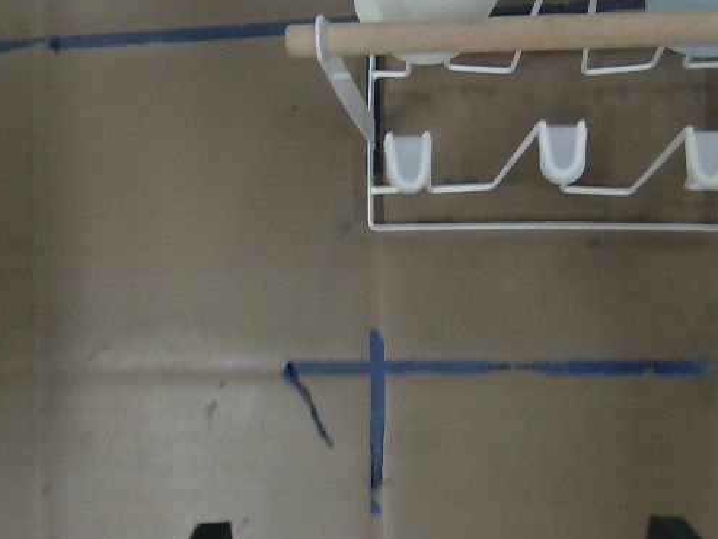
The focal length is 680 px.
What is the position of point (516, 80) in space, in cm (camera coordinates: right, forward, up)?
(10.5, 45.2, 12.6)

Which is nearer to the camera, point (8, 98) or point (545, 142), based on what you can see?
point (545, 142)

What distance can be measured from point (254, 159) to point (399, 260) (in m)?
0.125

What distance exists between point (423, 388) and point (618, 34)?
0.260 meters

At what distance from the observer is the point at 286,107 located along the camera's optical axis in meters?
0.478

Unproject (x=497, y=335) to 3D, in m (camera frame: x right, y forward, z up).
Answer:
(0.092, 0.449, -0.044)

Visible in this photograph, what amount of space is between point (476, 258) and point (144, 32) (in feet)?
0.943

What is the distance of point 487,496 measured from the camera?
17.56 inches

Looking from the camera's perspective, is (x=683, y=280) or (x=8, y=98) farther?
(x=8, y=98)

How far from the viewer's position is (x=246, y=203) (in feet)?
1.576

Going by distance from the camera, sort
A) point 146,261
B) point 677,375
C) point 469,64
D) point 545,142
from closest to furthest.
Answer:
point 545,142 → point 677,375 → point 469,64 → point 146,261

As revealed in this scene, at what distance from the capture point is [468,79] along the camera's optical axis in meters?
0.457

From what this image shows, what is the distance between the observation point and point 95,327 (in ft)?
1.626

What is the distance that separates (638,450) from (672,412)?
3.3 cm

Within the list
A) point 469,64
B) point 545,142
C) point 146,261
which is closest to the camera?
point 545,142

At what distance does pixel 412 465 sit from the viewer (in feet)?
1.493

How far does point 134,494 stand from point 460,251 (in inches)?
11.38

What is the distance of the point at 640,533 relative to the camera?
42.9cm

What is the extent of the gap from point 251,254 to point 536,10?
25.3 cm

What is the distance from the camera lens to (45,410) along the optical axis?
50.0 cm

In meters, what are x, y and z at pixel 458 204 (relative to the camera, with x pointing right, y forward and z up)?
(0.067, 0.455, 0.044)

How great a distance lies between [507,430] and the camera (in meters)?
0.445

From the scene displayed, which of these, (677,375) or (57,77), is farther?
(57,77)
